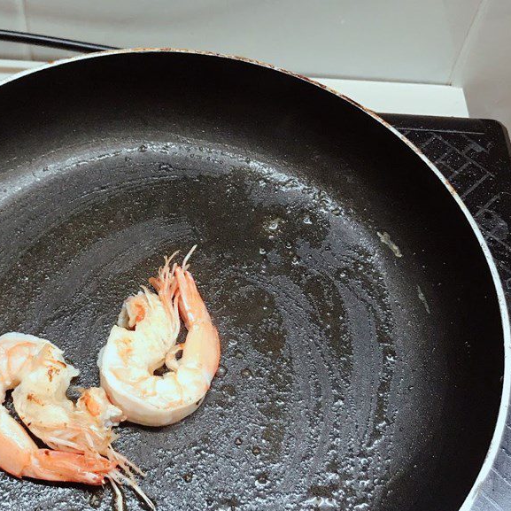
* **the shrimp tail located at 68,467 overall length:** 1.3in
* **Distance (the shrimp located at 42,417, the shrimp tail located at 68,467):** 0.8in
